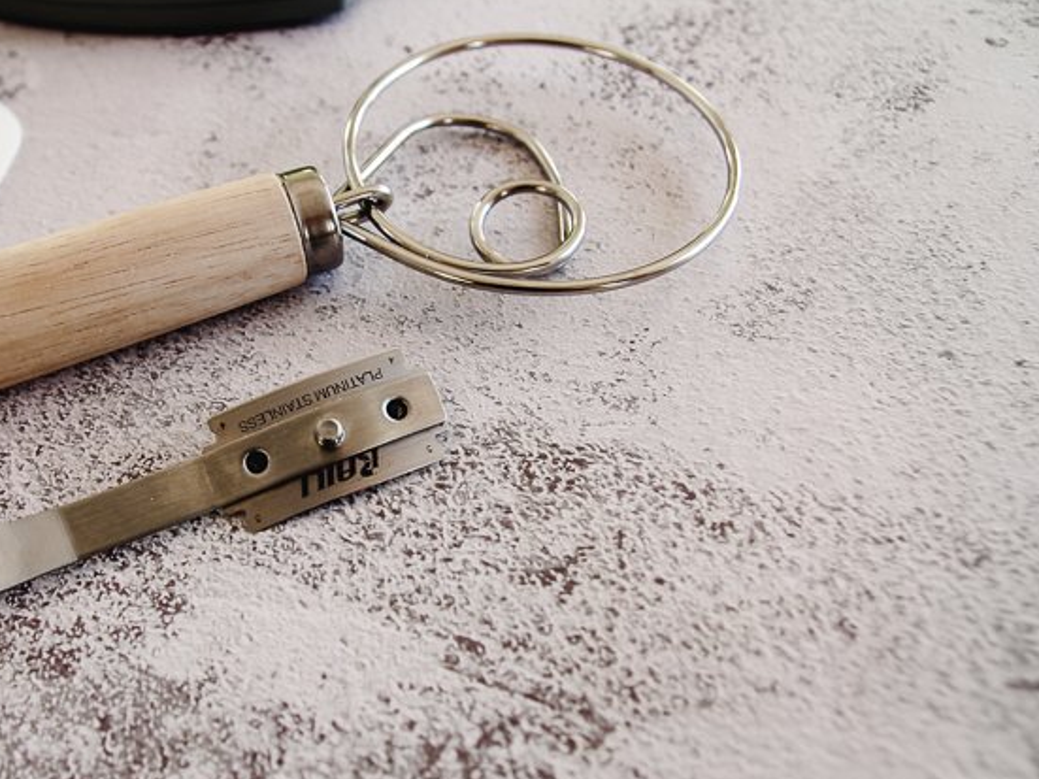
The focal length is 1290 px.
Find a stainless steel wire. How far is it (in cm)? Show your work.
Location: (572, 215)
Edges: (342, 185), (738, 185)
Span in pixels = 738 - 342 = 396 px
True span: about 8.0 cm
Depth = focal length * true span / span in pixels = 1290 * 8.0 / 396 = 26.1 cm
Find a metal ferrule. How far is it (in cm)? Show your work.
Location: (315, 219)
Edges: (300, 168), (330, 268)
Span in pixels = sqrt((330 - 300)^2 + (268 - 168)^2) = 104 px
True span: about 2.0 cm
Depth = focal length * true span / span in pixels = 1290 * 2.0 / 104 = 24.8 cm
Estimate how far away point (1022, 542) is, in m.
0.220
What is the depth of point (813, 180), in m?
0.273
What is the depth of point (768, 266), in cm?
26.0
